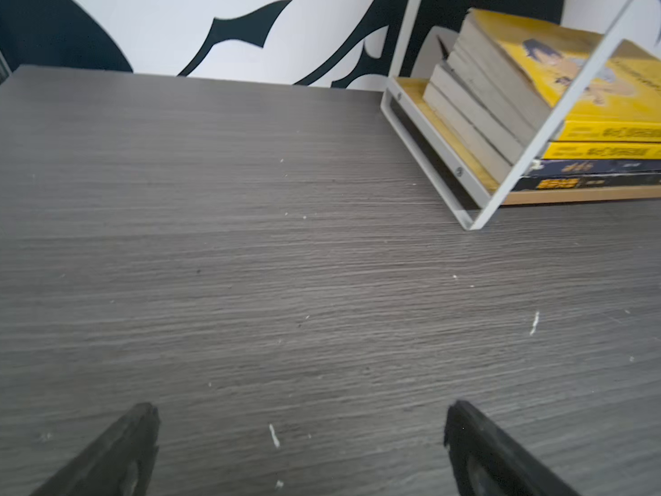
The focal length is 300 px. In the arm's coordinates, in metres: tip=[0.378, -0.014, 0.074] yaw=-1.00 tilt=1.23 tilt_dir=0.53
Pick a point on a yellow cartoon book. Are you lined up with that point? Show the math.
Yellow cartoon book: at (643, 102)
Where the gripper would land if lowered straight down: (283, 466)
Gap right in the image ≈ 0.274 m
Gap up in the image ≈ 0.212 m
Image right, in the arm's axes = (cos(yaw), sin(yaw)) = (cos(-1.00), sin(-1.00)) = (0.540, -0.841)
Image up, in the arm's axes = (-sin(yaw), cos(yaw)) = (0.841, 0.540)
Move = gap right × image right + gap up × image up = 0.274 × (0.540, -0.841) + 0.212 × (0.841, 0.540) = (0.326, -0.116) m
New position = tip + move = (0.378, -0.014) + (0.326, -0.116) = (0.704, -0.130) m
Length of the move = √(0.326² + (-0.116)²) = 0.346 m
Lined up (within 0.02 m)? 0.346 ≥ 0.02, so no
